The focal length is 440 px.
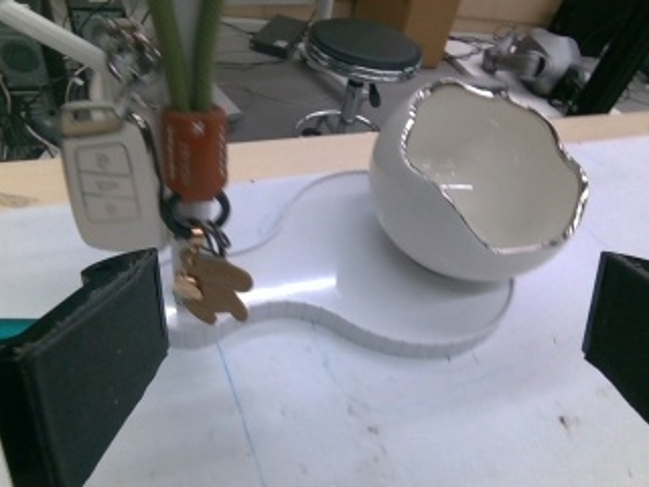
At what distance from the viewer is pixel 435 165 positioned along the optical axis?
32.1cm

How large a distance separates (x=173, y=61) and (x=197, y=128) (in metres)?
0.02

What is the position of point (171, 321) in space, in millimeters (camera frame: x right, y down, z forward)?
(-81, 42, 235)

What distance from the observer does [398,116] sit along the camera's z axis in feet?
0.87

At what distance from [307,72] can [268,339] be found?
1954 mm

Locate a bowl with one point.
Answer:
[477,183]

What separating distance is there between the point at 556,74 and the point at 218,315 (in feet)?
7.78

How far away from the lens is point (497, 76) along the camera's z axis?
2.28 m

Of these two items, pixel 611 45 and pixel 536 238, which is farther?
pixel 611 45

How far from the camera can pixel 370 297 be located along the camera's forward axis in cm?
27.2

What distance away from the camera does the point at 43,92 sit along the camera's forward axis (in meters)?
1.22

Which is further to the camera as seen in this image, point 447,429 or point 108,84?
point 447,429

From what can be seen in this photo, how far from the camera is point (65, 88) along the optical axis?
4.180 ft

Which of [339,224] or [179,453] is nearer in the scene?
[179,453]

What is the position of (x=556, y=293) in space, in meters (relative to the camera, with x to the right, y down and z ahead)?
(0.173, 0.037, 0.324)

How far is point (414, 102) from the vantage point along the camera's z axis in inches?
10.23

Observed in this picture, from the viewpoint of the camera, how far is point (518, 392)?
25.7 centimetres

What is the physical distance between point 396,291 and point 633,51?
1.33 m
